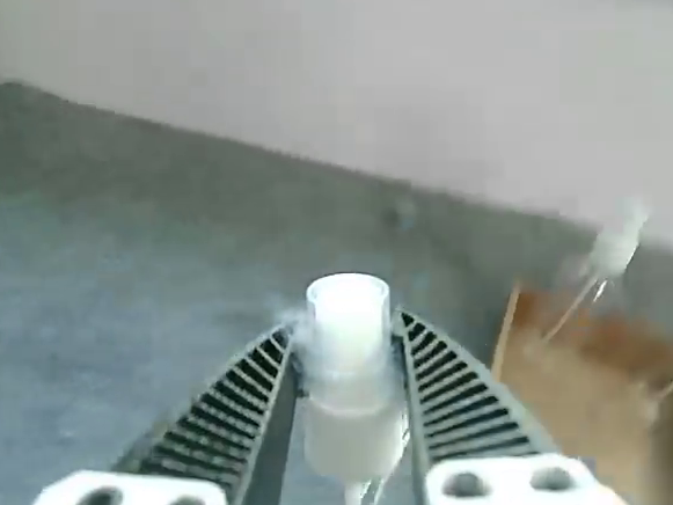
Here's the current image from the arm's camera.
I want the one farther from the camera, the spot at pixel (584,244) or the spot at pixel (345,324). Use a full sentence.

In this photo, of the spot at pixel (584,244) and the spot at pixel (345,324), the more distant one is the spot at pixel (584,244).

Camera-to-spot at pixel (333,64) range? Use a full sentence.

Relative to the camera, the spot at pixel (333,64) sits at a depth of 46.5 centimeters.

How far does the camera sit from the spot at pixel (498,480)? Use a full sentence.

In camera coordinates, the spot at pixel (498,480) has a depth of 7.5 centimeters.

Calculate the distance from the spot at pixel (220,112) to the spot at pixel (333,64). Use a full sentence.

As the crow flies, the spot at pixel (220,112) to the spot at pixel (333,64) is 12.9 centimeters.

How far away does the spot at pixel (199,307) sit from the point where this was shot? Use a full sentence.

The depth at the spot at pixel (199,307) is 40.7 centimeters.

